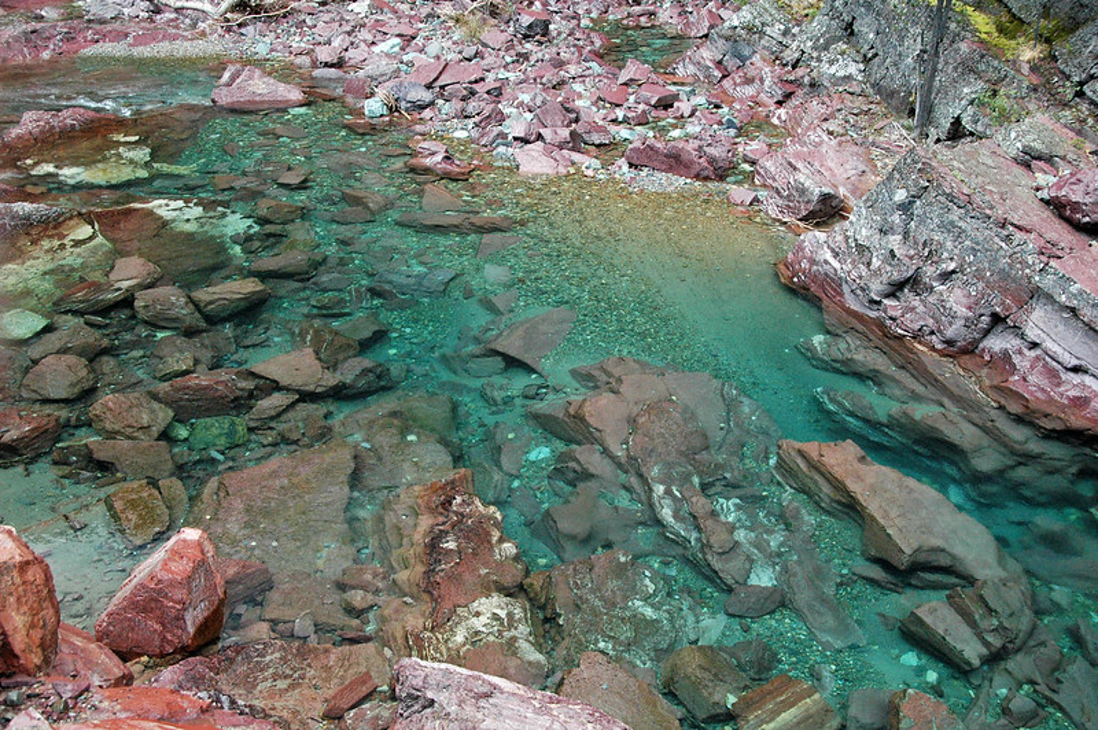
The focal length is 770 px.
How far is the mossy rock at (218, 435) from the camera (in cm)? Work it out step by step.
Endpoints: (188, 438), (248, 432)
True size ≈ 34.4 cm
Apparent size = √((248 − 188)² + (438 − 432)²) = 60 px
Distance from the camera = focal length × true size ÷ apparent size = 770 × 34.4 ÷ 60 = 441.5 cm
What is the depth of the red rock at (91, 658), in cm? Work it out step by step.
Endpoints: (52, 664), (133, 678)
True size ≈ 27.8 cm
Apparent size = √((133 − 52)² + (678 − 664)²) = 82 px
Distance from the camera = focal length × true size ÷ apparent size = 770 × 27.8 ÷ 82 = 261.0 cm
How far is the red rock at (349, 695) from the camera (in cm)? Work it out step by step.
Endpoints: (321, 717), (373, 676)
True size ≈ 24.3 cm
Apparent size = √((373 − 321)² + (717 − 676)²) = 66 px
Distance from the camera = focal length × true size ÷ apparent size = 770 × 24.3 ÷ 66 = 283.5 cm
